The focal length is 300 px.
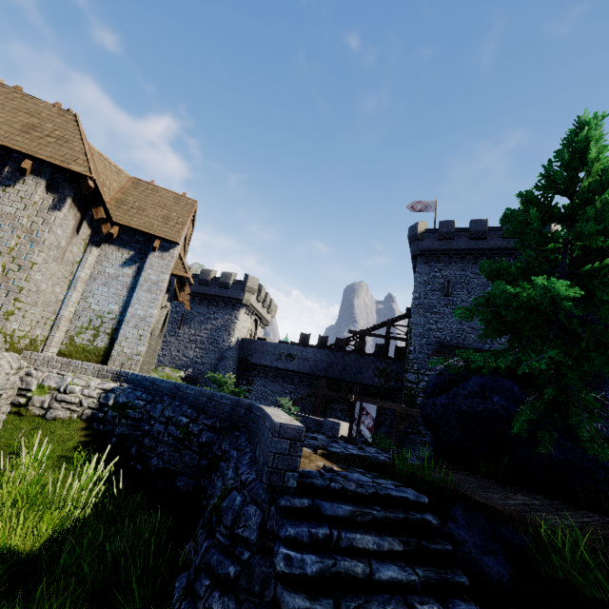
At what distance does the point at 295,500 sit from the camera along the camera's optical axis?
376 cm

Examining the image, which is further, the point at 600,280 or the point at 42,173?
the point at 42,173

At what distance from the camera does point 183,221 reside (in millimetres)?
13711

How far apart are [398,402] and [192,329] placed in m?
22.5

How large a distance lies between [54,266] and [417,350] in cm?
2475

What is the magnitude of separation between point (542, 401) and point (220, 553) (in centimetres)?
651

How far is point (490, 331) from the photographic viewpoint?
28.1 feet

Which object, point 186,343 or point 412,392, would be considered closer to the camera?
point 412,392

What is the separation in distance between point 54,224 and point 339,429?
13.7 metres

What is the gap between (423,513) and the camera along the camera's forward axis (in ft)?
14.1

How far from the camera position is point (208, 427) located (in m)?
7.31

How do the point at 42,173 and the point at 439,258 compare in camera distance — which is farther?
the point at 439,258

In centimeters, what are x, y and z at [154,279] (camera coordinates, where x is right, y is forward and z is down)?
(-605, 1230, -102)

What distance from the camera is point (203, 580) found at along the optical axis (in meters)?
3.40

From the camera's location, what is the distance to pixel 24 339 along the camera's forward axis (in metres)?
9.16

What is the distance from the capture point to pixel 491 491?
17.6 feet

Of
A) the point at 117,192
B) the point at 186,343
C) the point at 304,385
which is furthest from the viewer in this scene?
the point at 186,343

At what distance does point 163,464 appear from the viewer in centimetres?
723

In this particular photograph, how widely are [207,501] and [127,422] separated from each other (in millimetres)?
3930

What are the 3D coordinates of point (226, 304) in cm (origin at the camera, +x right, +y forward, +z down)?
(-860, 3375, -5)

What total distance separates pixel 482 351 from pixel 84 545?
1037 inches

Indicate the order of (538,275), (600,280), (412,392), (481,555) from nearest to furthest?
(481,555), (600,280), (538,275), (412,392)

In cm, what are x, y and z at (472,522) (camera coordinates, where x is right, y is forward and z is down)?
(242, 439, 315)
